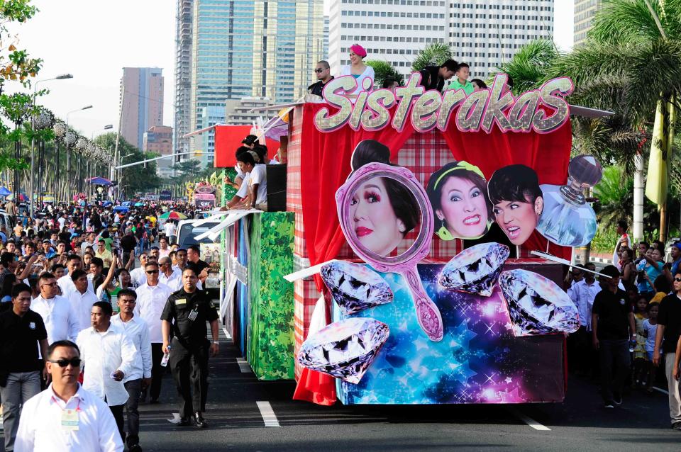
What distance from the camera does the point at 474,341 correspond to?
1049 cm

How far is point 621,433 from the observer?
10.4 metres

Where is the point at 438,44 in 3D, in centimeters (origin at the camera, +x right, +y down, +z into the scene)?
(514, -953, 5006)

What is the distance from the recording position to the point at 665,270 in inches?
632

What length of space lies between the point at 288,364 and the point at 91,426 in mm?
6588

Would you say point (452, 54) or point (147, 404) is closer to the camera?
point (147, 404)

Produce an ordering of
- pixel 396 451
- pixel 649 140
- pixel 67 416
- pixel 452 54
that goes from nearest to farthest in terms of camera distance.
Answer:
pixel 67 416 → pixel 396 451 → pixel 649 140 → pixel 452 54

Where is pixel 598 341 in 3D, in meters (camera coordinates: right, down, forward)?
(3.28, 1.47, 12.16)

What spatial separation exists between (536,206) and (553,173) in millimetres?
490

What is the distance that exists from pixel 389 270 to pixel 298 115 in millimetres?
2099

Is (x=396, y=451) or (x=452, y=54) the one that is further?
(x=452, y=54)

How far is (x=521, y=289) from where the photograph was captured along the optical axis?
10531 mm

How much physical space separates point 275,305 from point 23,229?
68.7 ft

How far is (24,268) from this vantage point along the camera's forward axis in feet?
51.1

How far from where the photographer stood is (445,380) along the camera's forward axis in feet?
34.2

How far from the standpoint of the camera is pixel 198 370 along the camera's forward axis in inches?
411

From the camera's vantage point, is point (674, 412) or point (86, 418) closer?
point (86, 418)

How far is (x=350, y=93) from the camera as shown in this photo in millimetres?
10523

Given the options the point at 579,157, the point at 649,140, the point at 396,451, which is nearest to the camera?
the point at 396,451

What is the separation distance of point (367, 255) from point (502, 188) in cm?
167

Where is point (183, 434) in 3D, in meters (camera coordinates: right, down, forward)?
(-1.65, 2.19, 10.03)

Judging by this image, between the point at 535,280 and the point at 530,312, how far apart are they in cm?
38

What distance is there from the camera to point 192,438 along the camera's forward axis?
9812mm
